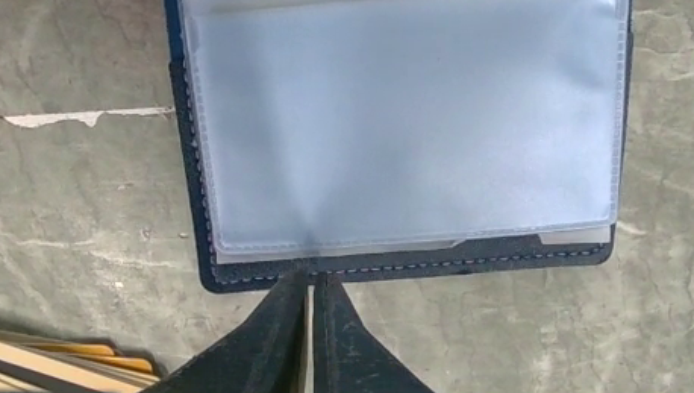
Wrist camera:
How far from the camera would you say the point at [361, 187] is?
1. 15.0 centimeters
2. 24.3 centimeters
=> 1
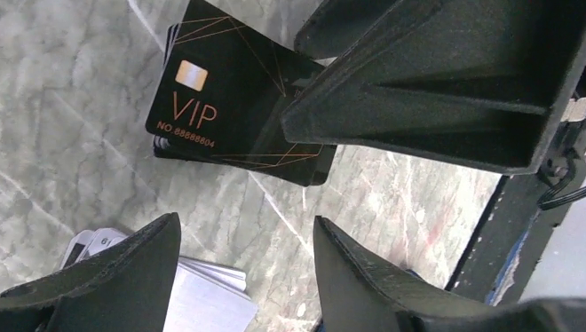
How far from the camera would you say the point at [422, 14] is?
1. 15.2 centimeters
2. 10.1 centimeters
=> 2
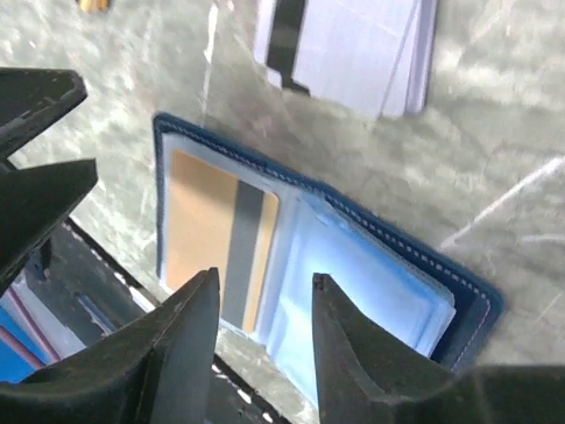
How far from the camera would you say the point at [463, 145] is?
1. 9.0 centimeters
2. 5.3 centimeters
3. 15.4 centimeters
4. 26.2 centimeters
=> 3
